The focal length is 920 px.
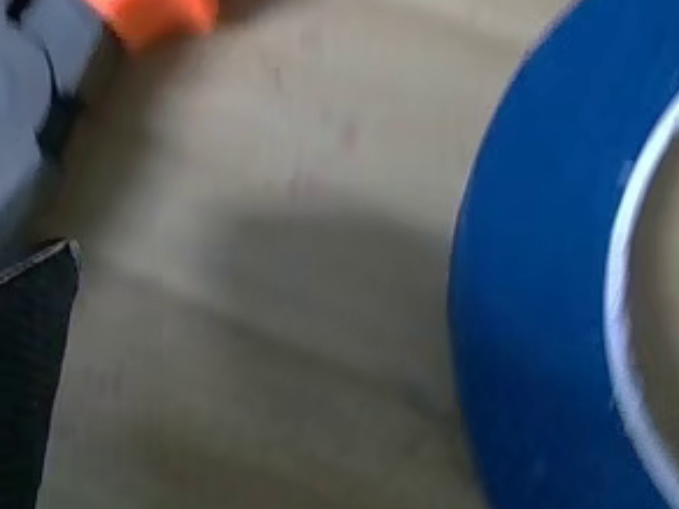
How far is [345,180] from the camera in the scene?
12.5 cm

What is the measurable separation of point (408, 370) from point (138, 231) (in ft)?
0.134

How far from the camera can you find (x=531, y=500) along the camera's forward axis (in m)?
0.116

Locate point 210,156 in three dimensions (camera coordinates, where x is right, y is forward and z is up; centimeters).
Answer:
(-1.8, 12.6, 1.4)

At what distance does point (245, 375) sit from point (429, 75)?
4.8 cm

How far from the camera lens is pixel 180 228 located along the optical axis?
4.90 inches

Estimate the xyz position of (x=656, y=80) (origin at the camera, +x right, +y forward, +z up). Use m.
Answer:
(0.041, 0.121, 0.023)

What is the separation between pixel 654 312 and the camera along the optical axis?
0.119 metres

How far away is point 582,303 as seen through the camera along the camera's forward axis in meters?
0.117

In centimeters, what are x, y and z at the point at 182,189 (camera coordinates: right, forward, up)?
(-2.2, 12.5, 0.9)

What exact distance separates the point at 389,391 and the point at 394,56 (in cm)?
4.6

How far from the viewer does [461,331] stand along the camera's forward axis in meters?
0.119

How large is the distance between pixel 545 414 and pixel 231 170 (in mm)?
52

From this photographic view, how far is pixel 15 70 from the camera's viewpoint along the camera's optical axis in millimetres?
112

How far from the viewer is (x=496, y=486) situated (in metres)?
0.117

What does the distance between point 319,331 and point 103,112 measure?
43mm

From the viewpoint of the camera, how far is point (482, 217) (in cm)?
11.9
